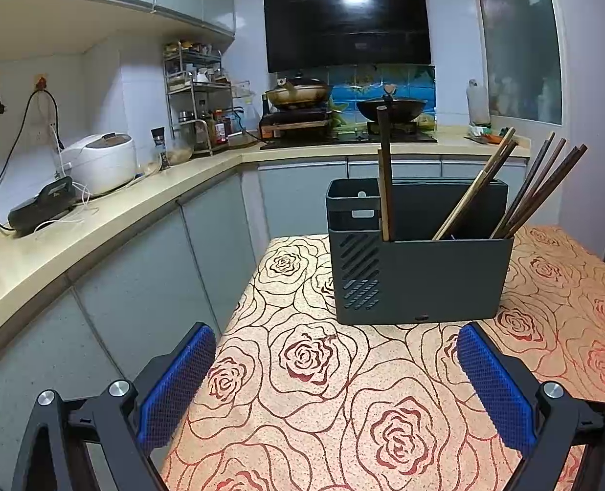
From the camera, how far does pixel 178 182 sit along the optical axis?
31.42 inches

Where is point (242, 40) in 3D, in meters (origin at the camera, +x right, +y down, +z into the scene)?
(-0.385, -1.190, 1.446)

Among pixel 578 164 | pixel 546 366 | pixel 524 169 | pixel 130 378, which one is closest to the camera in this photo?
pixel 546 366

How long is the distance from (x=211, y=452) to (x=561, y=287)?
510 millimetres

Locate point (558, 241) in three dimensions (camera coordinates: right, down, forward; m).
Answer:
(0.521, -0.008, 0.452)

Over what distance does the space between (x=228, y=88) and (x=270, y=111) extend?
11.97 inches

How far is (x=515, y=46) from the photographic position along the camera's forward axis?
831 mm

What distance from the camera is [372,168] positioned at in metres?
1.102

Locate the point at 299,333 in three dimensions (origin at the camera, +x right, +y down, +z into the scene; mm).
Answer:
(-5, 108, 358)

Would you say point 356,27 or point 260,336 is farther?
point 356,27

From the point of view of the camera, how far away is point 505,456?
6.30 inches

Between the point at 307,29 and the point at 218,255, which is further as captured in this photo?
the point at 307,29

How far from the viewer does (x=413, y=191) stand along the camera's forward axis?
0.312 metres

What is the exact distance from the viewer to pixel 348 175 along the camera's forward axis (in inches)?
44.65

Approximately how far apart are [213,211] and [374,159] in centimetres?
62.1

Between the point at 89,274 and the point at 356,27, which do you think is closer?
the point at 89,274

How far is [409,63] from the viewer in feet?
4.069

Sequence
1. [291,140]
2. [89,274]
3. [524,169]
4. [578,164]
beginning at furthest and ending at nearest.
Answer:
1. [291,140]
2. [524,169]
3. [578,164]
4. [89,274]

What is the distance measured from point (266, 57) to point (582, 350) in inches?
71.44

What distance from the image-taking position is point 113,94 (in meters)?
0.943

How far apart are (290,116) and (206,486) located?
1285mm

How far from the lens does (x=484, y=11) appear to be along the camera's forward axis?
1.011 m

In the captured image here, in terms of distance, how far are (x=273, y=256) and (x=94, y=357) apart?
44.2cm
